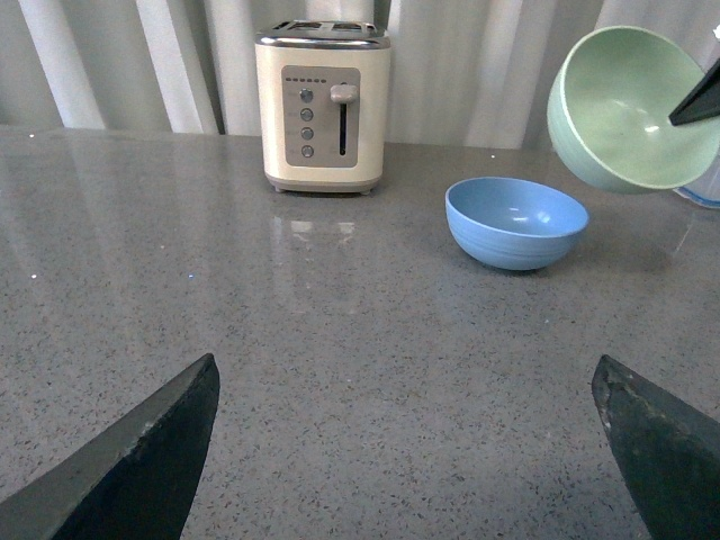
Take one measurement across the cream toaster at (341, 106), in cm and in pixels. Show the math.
True span ≈ 14.2 cm
Edges: (260, 105), (386, 108)
Apparent span = √((386 − 260)² + (108 − 105)²) = 126 px
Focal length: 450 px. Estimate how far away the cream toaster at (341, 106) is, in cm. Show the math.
Distance = focal length × true span ÷ apparent span = 450 × 14.2 ÷ 126 = 50.7 cm
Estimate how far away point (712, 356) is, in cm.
34.4
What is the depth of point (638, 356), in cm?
34.0
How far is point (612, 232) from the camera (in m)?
0.52
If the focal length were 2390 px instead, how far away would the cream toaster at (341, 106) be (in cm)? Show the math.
Distance = focal length × true span ÷ apparent span = 2390 × 14.2 ÷ 126 = 269.3 cm
